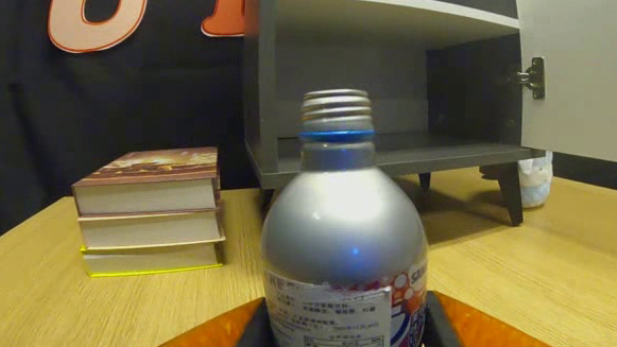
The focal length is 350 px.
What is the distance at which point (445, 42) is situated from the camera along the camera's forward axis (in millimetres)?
506

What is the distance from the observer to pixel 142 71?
2.173 feet

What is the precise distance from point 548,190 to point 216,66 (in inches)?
28.27

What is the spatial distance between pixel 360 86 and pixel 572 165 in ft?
1.965

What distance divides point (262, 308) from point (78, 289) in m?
0.324

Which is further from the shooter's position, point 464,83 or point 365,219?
point 464,83

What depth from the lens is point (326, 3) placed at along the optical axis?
325 millimetres

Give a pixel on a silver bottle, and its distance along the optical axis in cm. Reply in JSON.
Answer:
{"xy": [344, 271], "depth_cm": 9.5}

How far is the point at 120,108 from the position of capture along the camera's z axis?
67.8cm

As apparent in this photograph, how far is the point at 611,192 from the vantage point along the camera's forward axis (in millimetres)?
520

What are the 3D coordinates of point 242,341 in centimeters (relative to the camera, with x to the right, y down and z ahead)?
(-2.5, 6.9, 10.8)

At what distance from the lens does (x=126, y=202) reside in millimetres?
350

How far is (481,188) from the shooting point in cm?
65.3

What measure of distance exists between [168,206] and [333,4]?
317 mm

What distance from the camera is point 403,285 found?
10.0 cm

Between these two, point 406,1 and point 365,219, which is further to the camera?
point 406,1

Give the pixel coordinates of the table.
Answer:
(17, 302)

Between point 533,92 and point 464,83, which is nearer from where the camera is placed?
point 533,92

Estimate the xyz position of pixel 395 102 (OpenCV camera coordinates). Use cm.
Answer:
(16.7, -15.5, 62.5)
